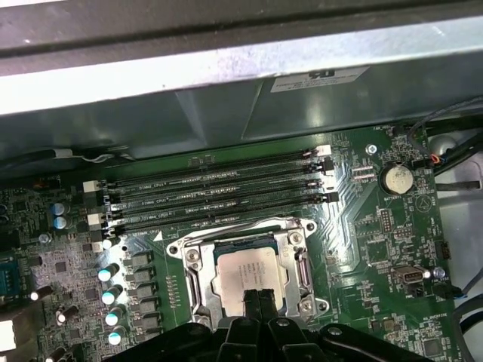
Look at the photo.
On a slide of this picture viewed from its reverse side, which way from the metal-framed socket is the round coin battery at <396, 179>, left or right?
left
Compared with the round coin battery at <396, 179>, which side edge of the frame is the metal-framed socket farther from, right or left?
right
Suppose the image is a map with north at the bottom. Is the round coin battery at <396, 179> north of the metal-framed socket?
no
